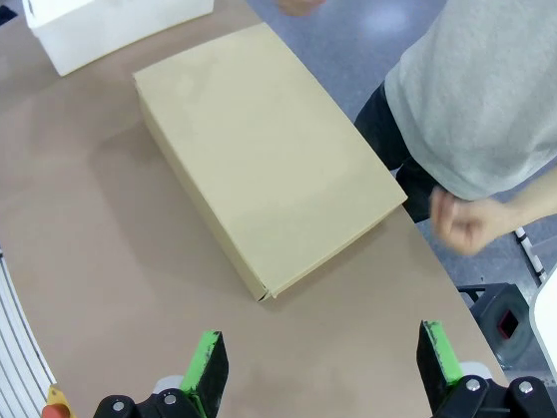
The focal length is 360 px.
| the spot at (46, 135) depth estimate | 51.5 cm. |
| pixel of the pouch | No pouch in this image. |
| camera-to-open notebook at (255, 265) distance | Can't see any open notebook. |
